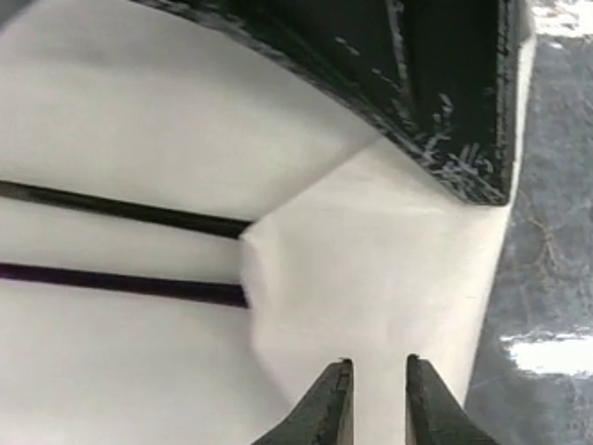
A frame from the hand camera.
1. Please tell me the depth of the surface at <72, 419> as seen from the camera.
roughly 21.5 centimeters
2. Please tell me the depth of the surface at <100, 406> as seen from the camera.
roughly 21.3 centimeters
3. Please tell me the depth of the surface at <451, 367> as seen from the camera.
roughly 19.4 centimeters
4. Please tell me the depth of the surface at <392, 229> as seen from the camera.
roughly 19.4 centimeters
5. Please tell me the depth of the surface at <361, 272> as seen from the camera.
roughly 19.7 centimeters
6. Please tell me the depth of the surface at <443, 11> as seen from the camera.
roughly 14.2 centimeters
